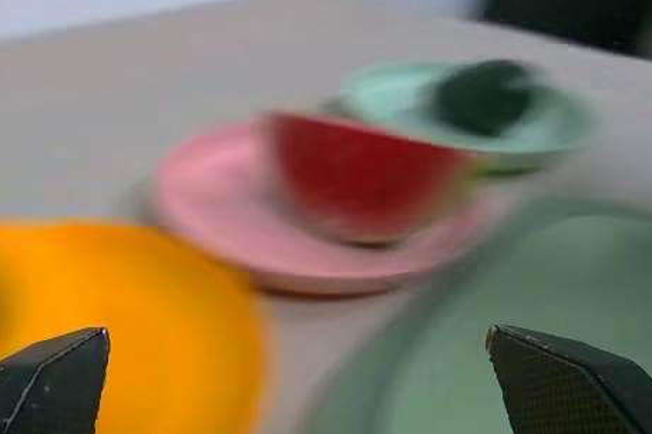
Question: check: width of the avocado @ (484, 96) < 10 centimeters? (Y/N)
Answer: Y.

